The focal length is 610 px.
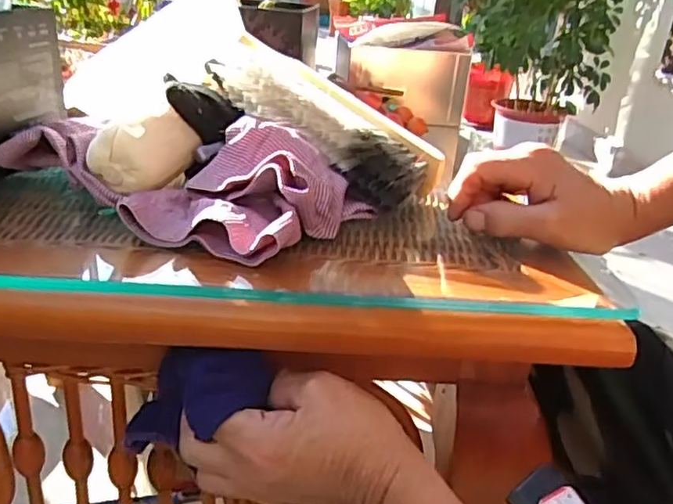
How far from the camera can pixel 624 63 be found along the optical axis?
2.378 m

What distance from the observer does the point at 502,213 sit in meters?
0.398

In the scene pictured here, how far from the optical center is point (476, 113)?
108.92 inches

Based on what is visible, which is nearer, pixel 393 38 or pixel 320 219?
pixel 320 219

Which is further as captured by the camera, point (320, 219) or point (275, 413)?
point (320, 219)

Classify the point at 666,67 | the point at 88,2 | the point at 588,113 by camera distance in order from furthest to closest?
the point at 588,113 → the point at 666,67 → the point at 88,2

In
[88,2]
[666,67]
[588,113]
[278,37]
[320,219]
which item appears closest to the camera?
[320,219]

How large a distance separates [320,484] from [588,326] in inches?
6.59

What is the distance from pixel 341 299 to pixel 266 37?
41.4cm

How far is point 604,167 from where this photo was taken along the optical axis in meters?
2.476

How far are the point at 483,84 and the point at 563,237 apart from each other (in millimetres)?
2471

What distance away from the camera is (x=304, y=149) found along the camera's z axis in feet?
1.376

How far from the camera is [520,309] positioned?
333 mm

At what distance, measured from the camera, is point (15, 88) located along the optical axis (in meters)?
0.428

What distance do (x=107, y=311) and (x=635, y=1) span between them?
2472 mm

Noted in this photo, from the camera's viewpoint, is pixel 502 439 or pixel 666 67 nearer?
pixel 502 439

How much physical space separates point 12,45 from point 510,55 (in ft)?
6.139

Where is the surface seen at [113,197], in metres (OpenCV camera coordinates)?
(-0.143, -0.035, 0.388)

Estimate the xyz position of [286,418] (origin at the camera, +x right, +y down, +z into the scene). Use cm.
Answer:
(-2.6, 8.7, 31.8)

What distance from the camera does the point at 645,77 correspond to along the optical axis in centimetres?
222.9

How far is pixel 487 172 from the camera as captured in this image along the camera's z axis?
0.396 m

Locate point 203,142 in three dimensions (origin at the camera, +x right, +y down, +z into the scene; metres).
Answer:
(-0.097, -0.079, 0.440)

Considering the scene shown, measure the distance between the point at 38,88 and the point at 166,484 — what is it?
0.984 feet
